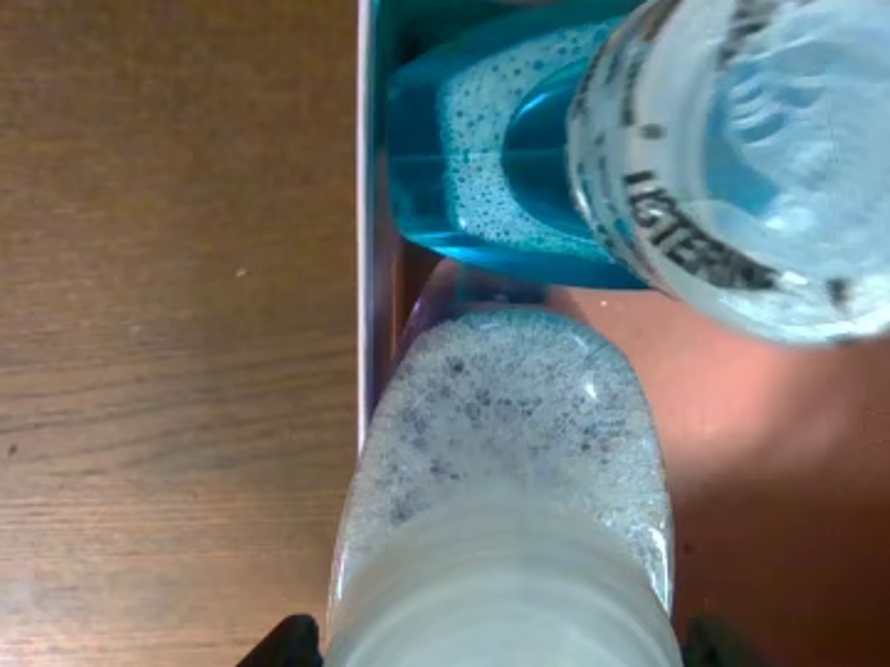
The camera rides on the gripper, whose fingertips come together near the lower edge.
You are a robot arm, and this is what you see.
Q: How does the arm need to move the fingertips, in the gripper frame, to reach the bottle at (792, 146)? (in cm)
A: 2.2 right, 6.1 up, 1.0 back
